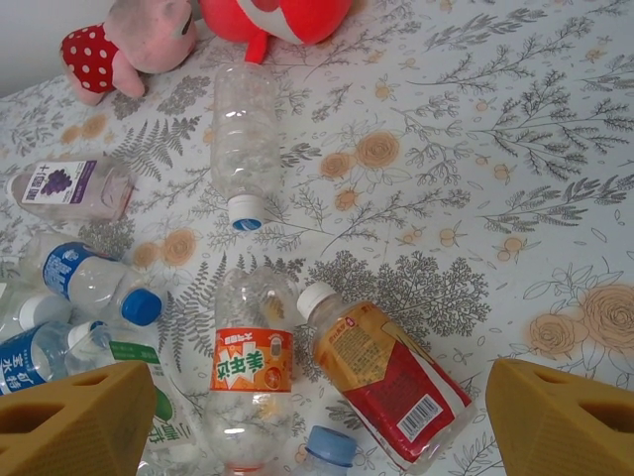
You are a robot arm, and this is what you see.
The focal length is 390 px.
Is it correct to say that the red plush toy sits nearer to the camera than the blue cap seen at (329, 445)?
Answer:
no
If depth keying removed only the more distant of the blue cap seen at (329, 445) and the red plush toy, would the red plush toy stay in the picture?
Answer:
no
